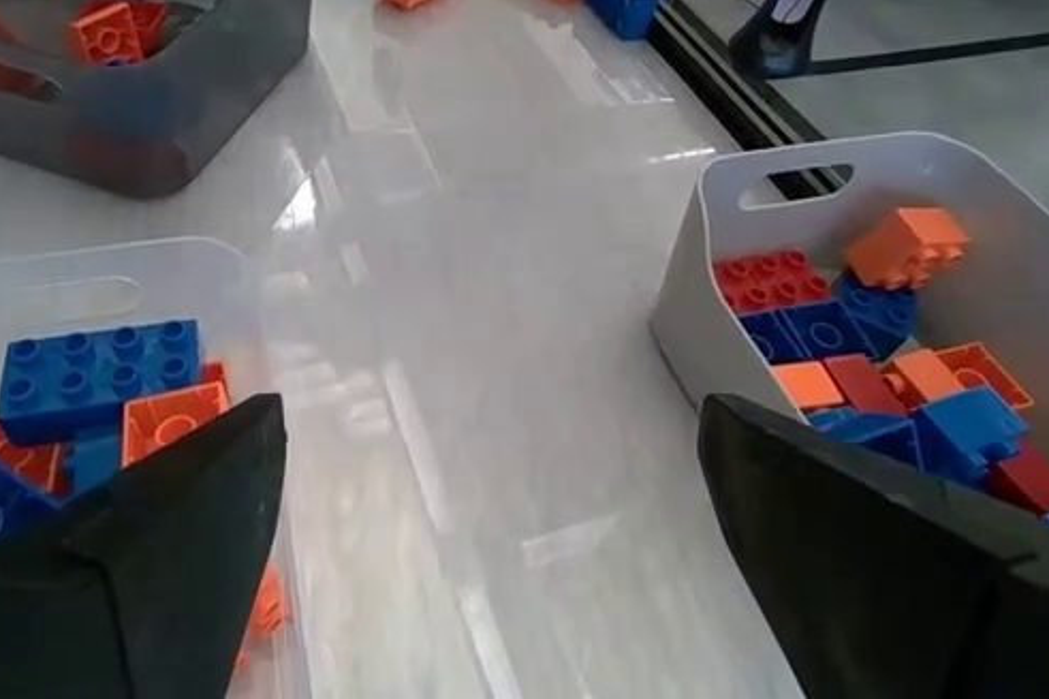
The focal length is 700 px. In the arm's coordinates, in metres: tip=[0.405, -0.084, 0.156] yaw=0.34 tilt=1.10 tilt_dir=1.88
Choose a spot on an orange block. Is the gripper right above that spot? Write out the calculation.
Orange block: pixel (917, 240)
Going straight down, the gripper lands at: (422, 697)
Offset right in the picture: about 0.203 m
Offset up in the picture: about 0.161 m
Picture right, in the arm's axes = (cos(yaw), sin(yaw)) = (cos(0.34), sin(0.34)) = (0.943, 0.333)
Picture up, in the arm's axes = (-sin(yaw), cos(yaw)) = (-0.333, 0.943)
Move = offset right * picture right + offset up * picture up = 0.203 * (0.943, 0.333) + 0.161 * (-0.333, 0.943) = (0.138, 0.219) m
New position = tip + move = (0.405, -0.084) + (0.138, 0.219) = (0.543, 0.135) m
Length of the move = sqrt(0.138^2 + 0.219^2) = 0.259 m
Lined up (within 0.02 m)? 0.259 >= 0.02, so no
